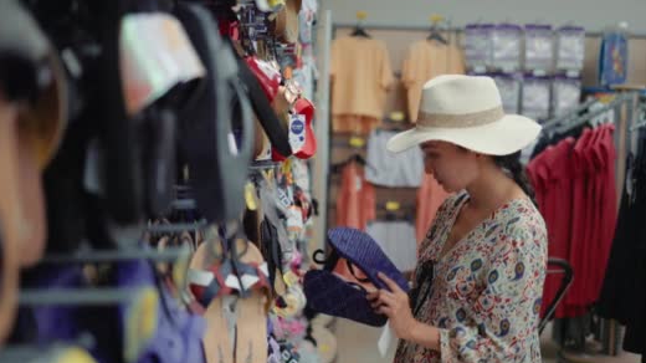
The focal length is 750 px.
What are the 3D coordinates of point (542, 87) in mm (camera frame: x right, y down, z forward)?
(1778, -761, 6074)

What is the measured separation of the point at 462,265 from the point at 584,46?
5122 millimetres

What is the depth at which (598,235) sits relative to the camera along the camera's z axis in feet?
13.4

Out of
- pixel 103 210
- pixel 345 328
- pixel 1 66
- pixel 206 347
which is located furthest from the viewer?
pixel 345 328

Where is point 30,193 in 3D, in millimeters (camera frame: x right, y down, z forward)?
(-284, 11, 737)

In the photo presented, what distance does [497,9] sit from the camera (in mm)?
6930

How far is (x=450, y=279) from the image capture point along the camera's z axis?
1885 mm

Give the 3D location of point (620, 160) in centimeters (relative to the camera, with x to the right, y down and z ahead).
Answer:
(169, -12, 426)

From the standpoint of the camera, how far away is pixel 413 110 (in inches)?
246

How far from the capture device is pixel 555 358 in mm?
4850

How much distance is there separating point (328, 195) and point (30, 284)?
570cm

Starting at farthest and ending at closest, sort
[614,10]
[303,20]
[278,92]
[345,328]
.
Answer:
[614,10]
[345,328]
[303,20]
[278,92]

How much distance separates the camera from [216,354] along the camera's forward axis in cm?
149

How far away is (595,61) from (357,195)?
7.86 feet

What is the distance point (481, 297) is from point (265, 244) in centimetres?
54

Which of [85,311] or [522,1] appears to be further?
[522,1]

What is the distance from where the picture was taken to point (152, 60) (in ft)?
2.49

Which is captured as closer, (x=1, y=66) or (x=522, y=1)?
(x=1, y=66)

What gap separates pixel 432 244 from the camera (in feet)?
6.92

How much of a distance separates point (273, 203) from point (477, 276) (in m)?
0.58

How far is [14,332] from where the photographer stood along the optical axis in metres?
0.77

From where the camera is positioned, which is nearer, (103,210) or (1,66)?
(1,66)

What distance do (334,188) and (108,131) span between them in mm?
5850
